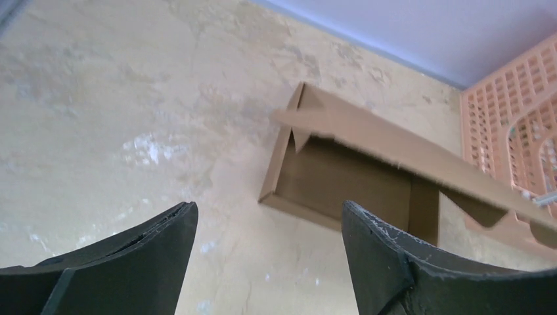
The Euclidean distance from the gripper fingertips to the cardboard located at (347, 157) is 0.35m.
